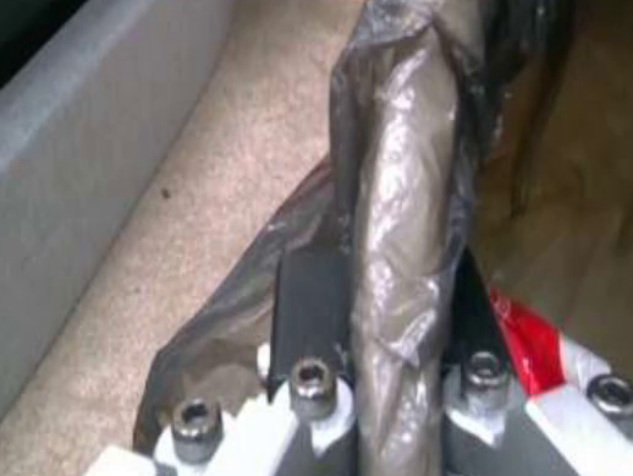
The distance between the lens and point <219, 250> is 65.3 centimeters.
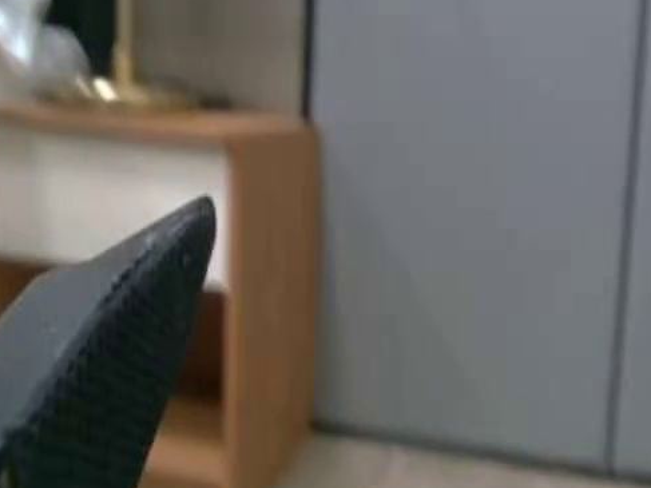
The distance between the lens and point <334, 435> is 125.0 centimeters.
